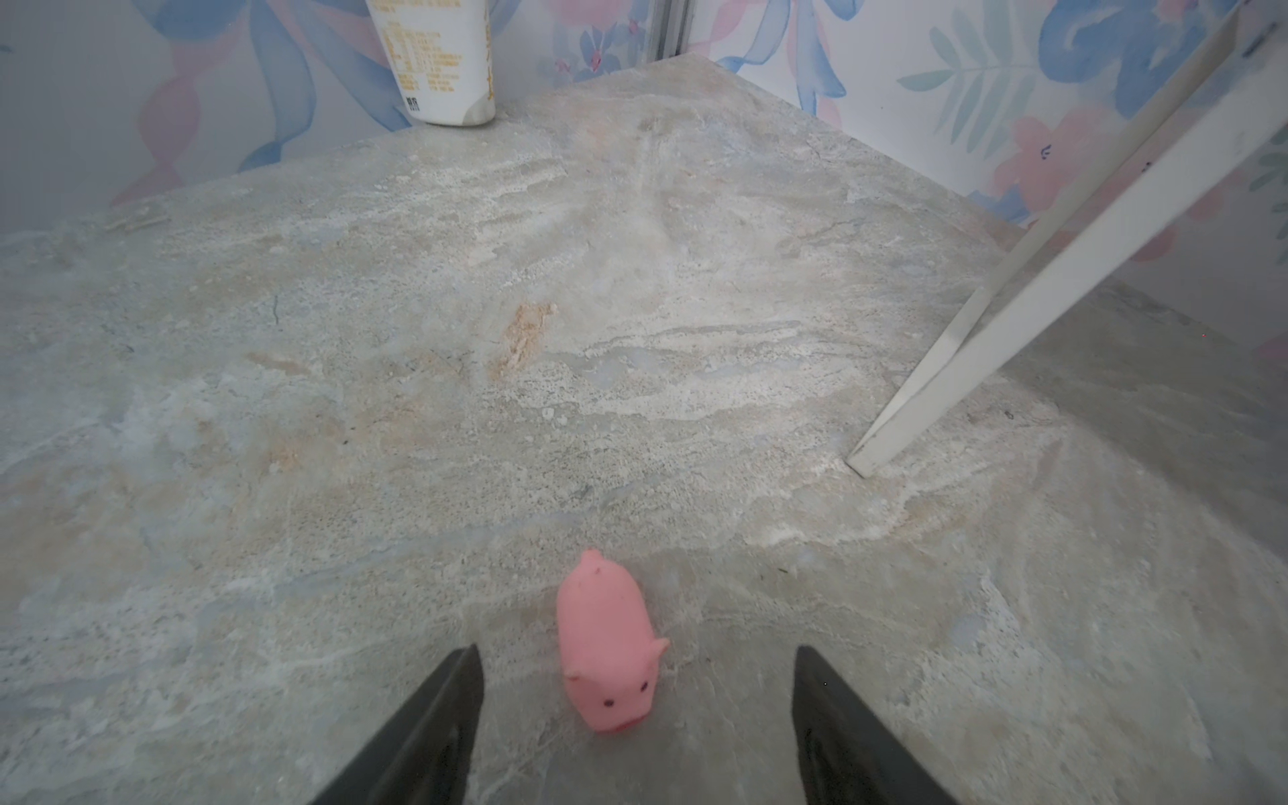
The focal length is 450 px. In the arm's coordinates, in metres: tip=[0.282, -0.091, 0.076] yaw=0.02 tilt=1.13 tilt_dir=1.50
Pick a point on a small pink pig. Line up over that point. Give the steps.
Small pink pig: pixel (605, 651)
Going straight down, the gripper lands at: (607, 694)
Gap right in the picture ≈ -0.001 m
Gap up in the picture ≈ 0.010 m
Picture right, in the arm's axes = (cos(yaw), sin(yaw)) = (cos(0.02), sin(0.02)) = (1.000, 0.020)
Picture up, in the arm's axes = (-sin(yaw), cos(yaw)) = (-0.020, 1.000)
Move = gap right × picture right + gap up × picture up = -0.001 × (1.000, 0.020) + 0.010 × (-0.020, 1.000) = (-0.001, 0.010) m
Target = tip + move = (0.282, -0.091) + (-0.001, 0.010) = (0.281, -0.081) m
Length of the move = √((-0.001)² + 0.010²) = 0.010 m
Lined up before the move (within 0.02 m)? 0.010 < 0.02, so yes
